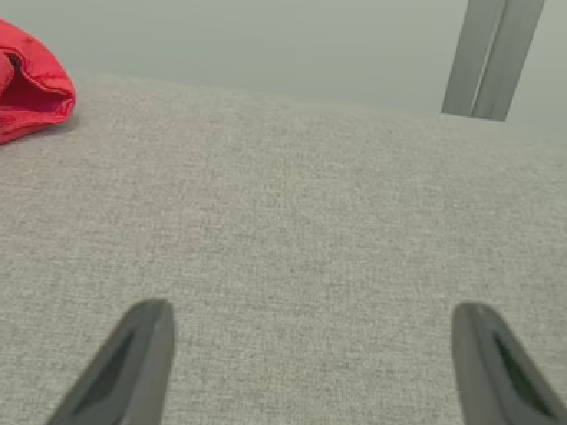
Pixel (415, 43) lies at roughly 75.2 centimeters from the camera.
The camera depth at pixel (144, 253) is 28.8 centimeters.
Weighing pixel (27, 283) against pixel (566, 180) for camera distance, the nearer is pixel (27, 283).
Pixel (0, 270) and pixel (300, 43) differ in depth, and the closer of them is pixel (0, 270).
By my estimate, pixel (259, 138) is 39.1 centimeters from the camera.
The direct distance between pixel (0, 270) and pixel (300, 43) works out to 53.9 centimeters.
